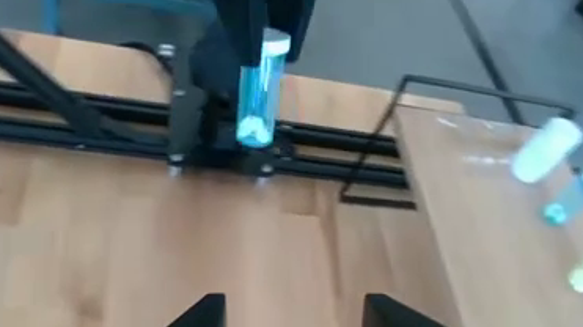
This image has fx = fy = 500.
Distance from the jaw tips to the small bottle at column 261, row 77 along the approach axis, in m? 0.188 m or so.
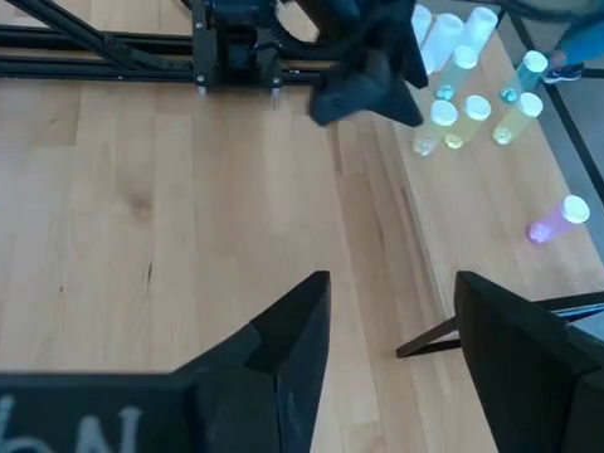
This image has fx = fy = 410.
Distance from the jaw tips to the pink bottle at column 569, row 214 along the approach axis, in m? 0.257 m or so.
